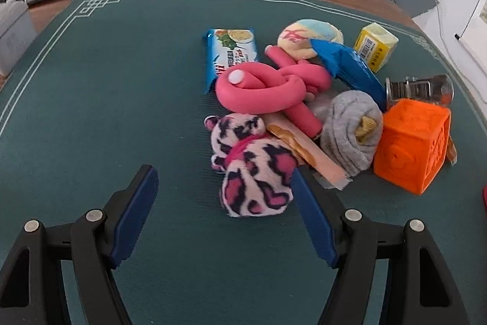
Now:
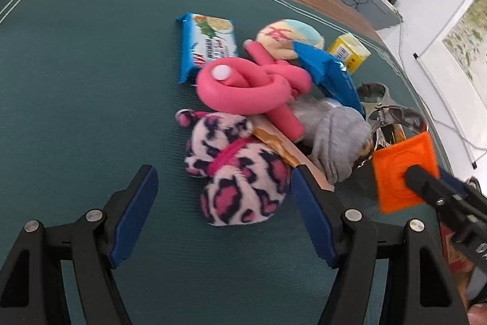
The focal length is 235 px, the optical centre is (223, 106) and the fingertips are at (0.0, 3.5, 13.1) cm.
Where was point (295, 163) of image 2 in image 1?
[307, 157]
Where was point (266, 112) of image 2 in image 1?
[283, 110]
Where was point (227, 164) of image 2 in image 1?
[236, 159]
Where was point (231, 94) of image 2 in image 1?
[245, 95]
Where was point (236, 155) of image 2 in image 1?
[244, 150]
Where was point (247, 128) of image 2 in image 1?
[258, 126]
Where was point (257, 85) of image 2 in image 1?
[271, 86]
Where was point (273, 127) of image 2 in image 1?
[290, 124]
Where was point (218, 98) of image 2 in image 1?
[234, 100]
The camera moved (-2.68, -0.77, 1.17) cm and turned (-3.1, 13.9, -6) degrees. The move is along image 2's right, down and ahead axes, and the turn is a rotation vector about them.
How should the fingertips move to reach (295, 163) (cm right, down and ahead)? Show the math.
Same point in image 1: (307, 157)
Lens distortion: small
Without the rotation = (307, 157) rotated by (3.1, -13.9, 6) degrees = (242, 147)
Disparity in x = 242 - 295 = -53 px
Pixels from centre = 242 - 223 = 19 px
Depth = (focal length * move right - pixels from centre * move ahead) / disparity = (235 * (-2.68) - 19 * 1.17) / (-53) = (-629.8 - 22.23) / (-53) = -652.03 / (-53) = 12.3 cm
Right of the camera ≈ 4.0 cm
Down from the camera ≈ 3.2 cm
Offset = (right, down, depth) - fingertips = (4.0, 3.2, 12.3) - (0.0, 3.5, 13.1) = (4.0, -0.3, -0.8) cm
Between the fingers? maybe
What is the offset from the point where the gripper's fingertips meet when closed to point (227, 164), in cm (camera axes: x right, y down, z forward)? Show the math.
Same point in image 1: (236, 159)
Lens distortion: small
Without the rotation = (236, 159) rotated by (3.1, -13.9, 6) degrees = (174, 145)
Disparity in x = 174 - 227 = -53 px
Pixels from centre = 174 - 223 = -49 px
Depth = (focal length * move right - pixels from centre * move ahead) / disparity = (235 * (-2.68) - (-49) * 1.17) / (-53) = (-629.8 - (-57.33)) / (-53) = -572.47 / (-53) = 10.8 cm
Right of the camera = (x - centre x) * depth / focal length = (227 - 223) * 10.8 / 235 = 0.2 cm
Down from the camera = (y - centre y) * depth / focal length = (164 - 106) * 10.8 / 235 = 2.7 cm
Offset = (right, down, depth) - fingertips = (0.2, 2.7, 10.8) - (0.0, 3.5, 13.1) = (0.2, -0.8, -2.3) cm
Between the fingers? maybe
